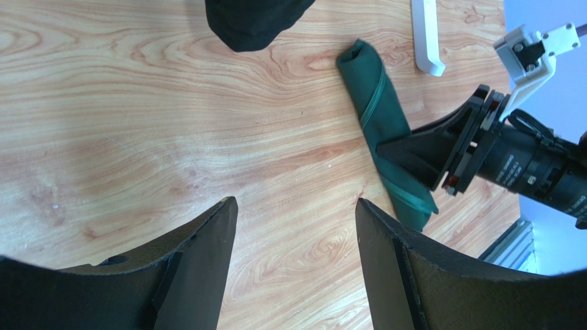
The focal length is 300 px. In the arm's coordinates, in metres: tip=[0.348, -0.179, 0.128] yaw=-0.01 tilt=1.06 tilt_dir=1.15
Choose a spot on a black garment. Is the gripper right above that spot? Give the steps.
Black garment: pixel (251, 20)
Spot straight below the gripper: (213, 195)
Gap right in the picture: about -0.021 m (measured in the arm's xy plane; from this camera angle, the point appears right of the landing spot)
Gap up in the picture: about 0.094 m
Picture right, in the arm's axes = (cos(yaw), sin(yaw)) = (cos(-0.01), sin(-0.01)) = (1.000, -0.010)
Picture up, in the arm's axes = (-sin(yaw), cos(yaw)) = (0.010, 1.000)
Move = gap right * picture right + gap up * picture up = -0.021 * (1.000, -0.010) + 0.094 * (0.010, 1.000) = (-0.020, 0.094) m
New position = tip + move = (0.348, -0.179) + (-0.020, 0.094) = (0.328, -0.085) m
Length of the move = sqrt((-0.020)^2 + 0.094^2) = 0.096 m
Lined up (within 0.02 m)? 0.096 >= 0.02, so no
